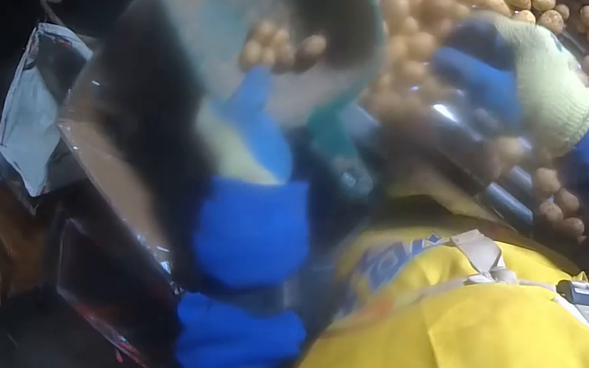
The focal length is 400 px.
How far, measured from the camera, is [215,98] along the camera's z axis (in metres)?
0.374

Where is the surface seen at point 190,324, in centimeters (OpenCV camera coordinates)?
(-9.8, 12.7, 34.1)

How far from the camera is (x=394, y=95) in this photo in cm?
41.1

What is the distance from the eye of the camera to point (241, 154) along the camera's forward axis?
35.0 cm

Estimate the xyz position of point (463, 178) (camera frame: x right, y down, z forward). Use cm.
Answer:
(18.3, -0.3, 41.6)

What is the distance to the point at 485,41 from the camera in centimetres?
26.3

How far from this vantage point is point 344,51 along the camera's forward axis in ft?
1.223

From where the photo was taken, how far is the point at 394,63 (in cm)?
40.5

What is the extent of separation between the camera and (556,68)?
232 mm

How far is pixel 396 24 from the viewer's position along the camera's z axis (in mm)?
392

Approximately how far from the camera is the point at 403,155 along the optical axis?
424 mm
